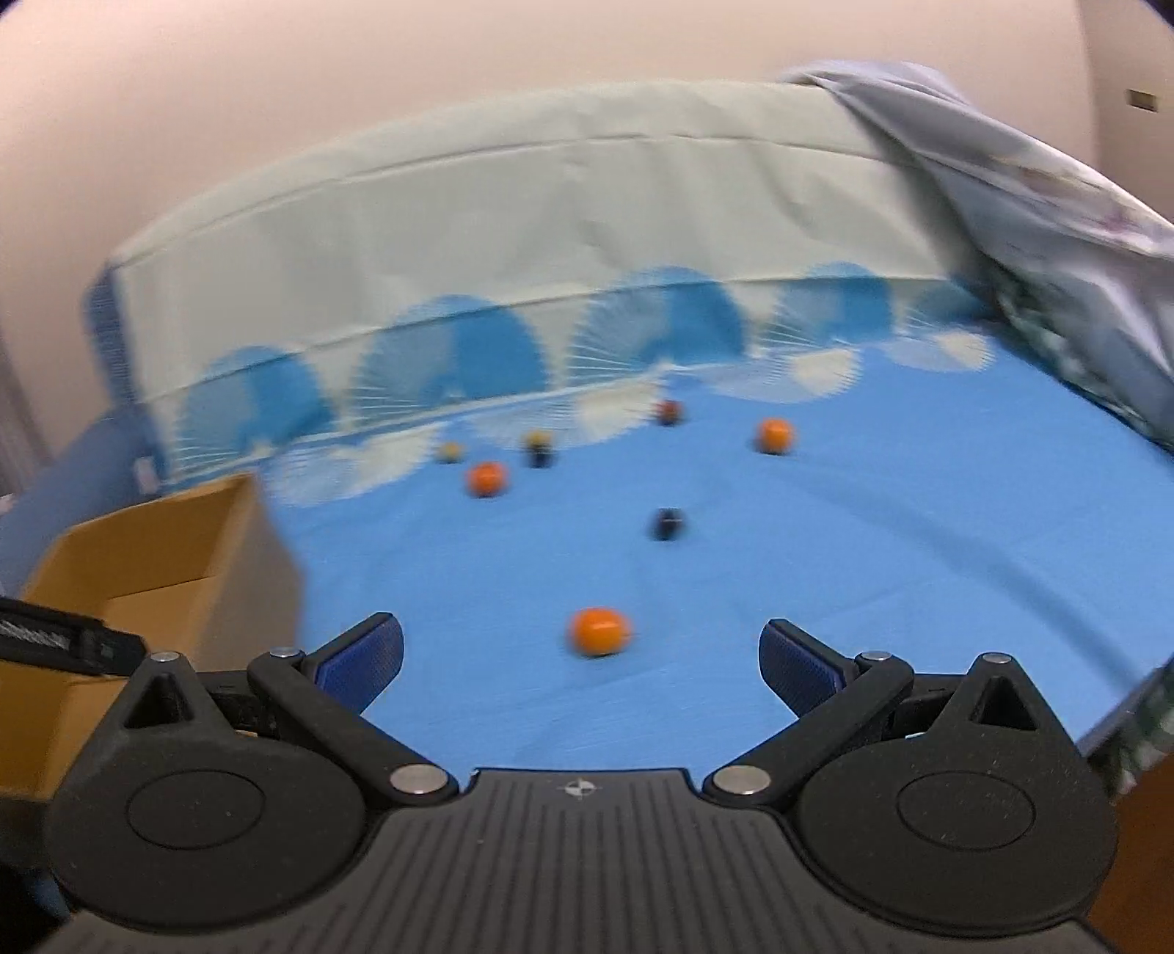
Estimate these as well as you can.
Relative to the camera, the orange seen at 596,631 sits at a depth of 38.9 cm.
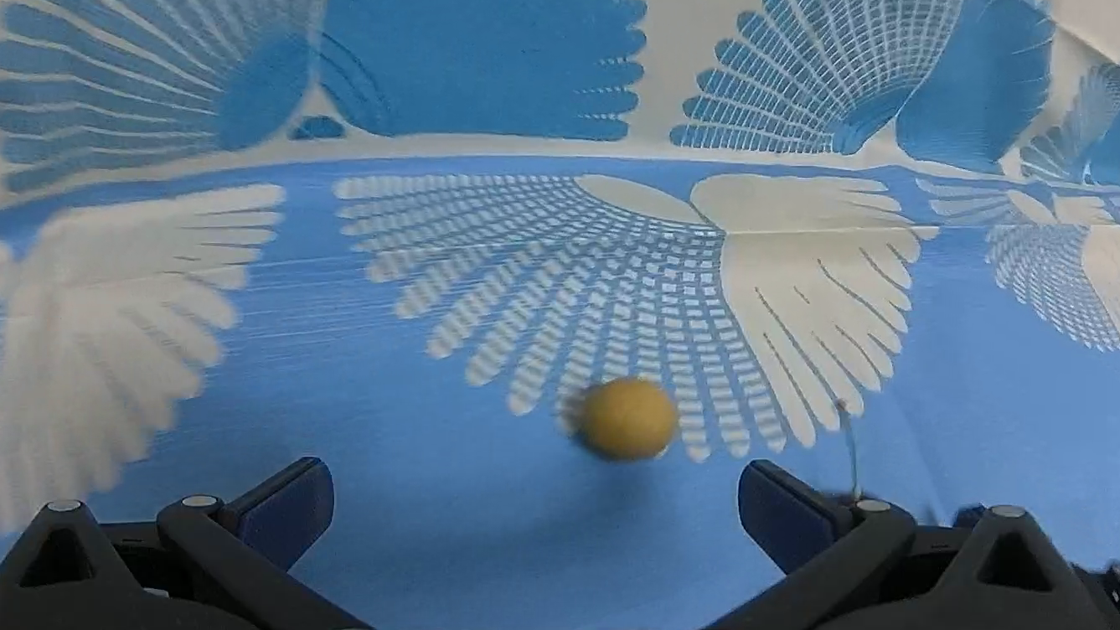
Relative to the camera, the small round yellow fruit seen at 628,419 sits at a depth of 18.6 cm.
